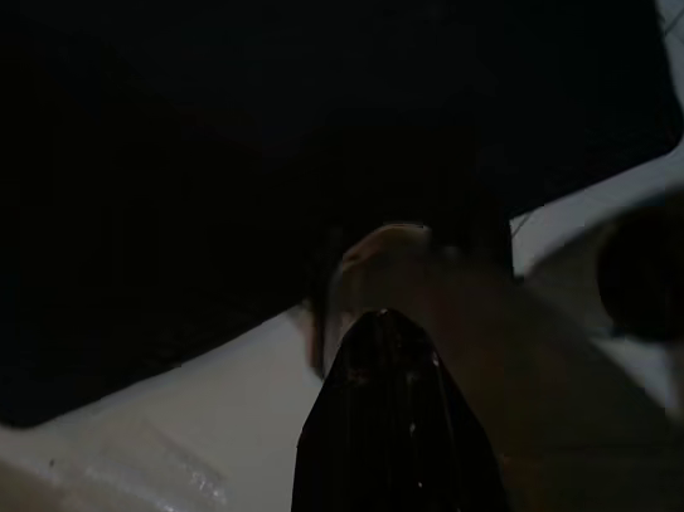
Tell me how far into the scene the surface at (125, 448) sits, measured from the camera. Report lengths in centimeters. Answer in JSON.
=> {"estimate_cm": 56.7}
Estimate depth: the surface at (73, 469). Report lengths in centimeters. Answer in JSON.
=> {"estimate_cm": 55.1}
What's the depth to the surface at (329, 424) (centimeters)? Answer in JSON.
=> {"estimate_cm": 7.8}
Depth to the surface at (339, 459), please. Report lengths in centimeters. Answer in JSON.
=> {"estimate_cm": 7.1}
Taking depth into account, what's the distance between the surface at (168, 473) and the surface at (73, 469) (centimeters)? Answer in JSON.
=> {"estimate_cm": 10.2}
